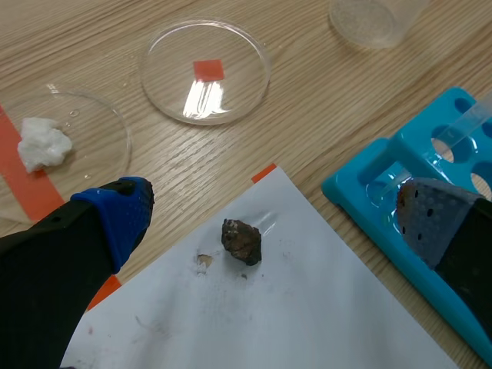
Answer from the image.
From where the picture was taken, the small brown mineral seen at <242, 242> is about 15.7 cm away.
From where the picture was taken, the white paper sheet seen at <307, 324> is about 16.4 cm away.
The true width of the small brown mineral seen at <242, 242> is 2.1 cm.
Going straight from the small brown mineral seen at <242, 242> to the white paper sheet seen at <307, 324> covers 5.8 cm.
